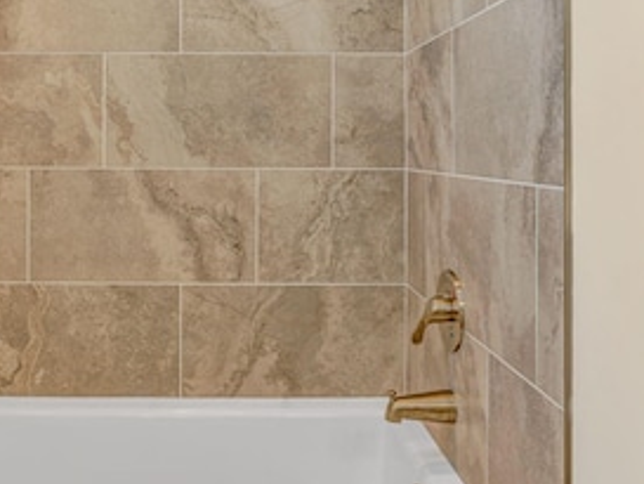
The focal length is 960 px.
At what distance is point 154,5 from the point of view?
81.5 inches

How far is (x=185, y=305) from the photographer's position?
215 cm

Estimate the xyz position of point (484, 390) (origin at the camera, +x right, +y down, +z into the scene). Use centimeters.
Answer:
(25, 22, 148)

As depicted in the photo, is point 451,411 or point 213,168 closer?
point 451,411

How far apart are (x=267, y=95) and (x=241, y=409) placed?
27.2 inches

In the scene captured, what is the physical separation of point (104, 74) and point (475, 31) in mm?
933

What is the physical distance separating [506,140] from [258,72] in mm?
896

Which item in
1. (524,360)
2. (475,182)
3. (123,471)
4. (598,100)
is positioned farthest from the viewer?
(123,471)

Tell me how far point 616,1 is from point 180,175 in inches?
48.6

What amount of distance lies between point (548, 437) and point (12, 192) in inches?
53.7

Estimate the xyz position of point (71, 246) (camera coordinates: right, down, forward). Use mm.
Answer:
(-554, 9, 2116)

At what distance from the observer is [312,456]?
6.85 ft

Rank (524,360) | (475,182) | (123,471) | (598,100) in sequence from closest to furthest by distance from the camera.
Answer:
(598,100)
(524,360)
(475,182)
(123,471)

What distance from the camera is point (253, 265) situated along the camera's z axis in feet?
7.04

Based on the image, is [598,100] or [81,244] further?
[81,244]

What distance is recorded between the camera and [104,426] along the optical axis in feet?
6.81

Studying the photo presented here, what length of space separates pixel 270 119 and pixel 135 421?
71 cm

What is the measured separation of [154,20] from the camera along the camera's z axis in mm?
2072

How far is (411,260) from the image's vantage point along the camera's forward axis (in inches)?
82.9

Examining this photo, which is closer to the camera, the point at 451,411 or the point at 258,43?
the point at 451,411

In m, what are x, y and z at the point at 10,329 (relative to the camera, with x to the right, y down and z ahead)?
(-0.69, 0.19, 2.13)

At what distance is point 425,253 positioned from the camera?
192 centimetres

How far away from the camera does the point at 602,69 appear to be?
3.53 feet
